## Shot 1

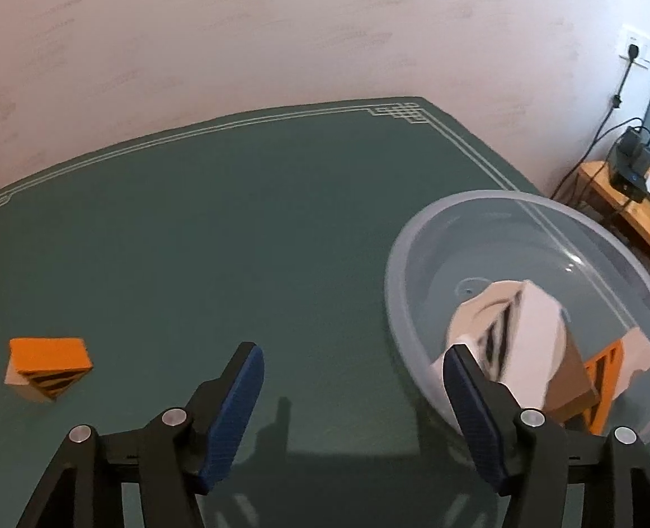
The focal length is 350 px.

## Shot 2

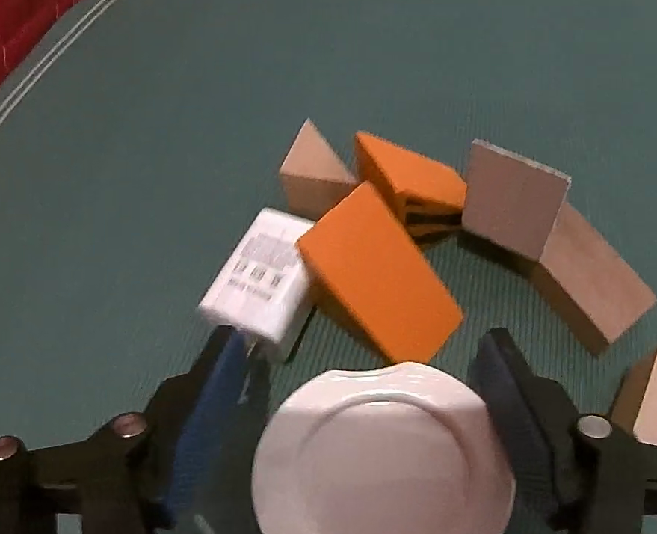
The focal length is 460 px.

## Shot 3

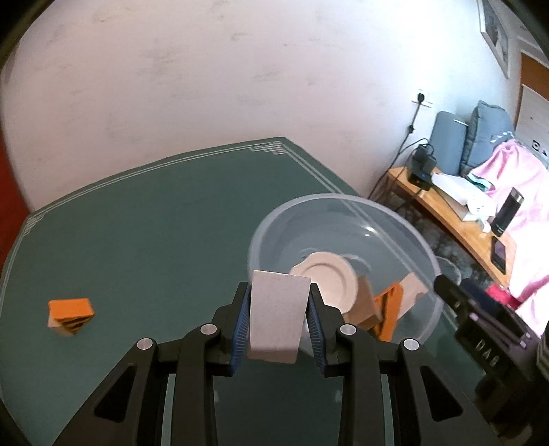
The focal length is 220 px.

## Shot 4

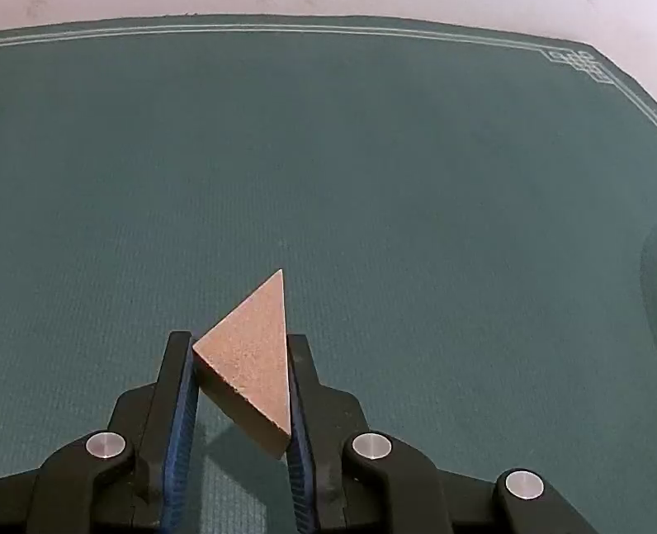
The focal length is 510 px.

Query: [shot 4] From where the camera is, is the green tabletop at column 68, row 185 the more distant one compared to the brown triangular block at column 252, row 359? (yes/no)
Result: Yes
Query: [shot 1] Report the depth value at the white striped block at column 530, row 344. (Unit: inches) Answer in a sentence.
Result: Relative to the camera, the white striped block at column 530, row 344 sits at a depth of 5 inches.
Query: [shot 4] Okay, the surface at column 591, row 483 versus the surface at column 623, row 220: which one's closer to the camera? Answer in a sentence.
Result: In the comparison between the surface at column 591, row 483 and the surface at column 623, row 220, the closer to the camera is the surface at column 591, row 483.
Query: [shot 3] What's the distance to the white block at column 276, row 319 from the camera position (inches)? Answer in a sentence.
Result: Judging by eye, the white block at column 276, row 319 is 4 inches from the camera.
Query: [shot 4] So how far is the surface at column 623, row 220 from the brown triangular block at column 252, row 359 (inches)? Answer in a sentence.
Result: The segment joining the surface at column 623, row 220 and the brown triangular block at column 252, row 359 has a length of 11 inches.
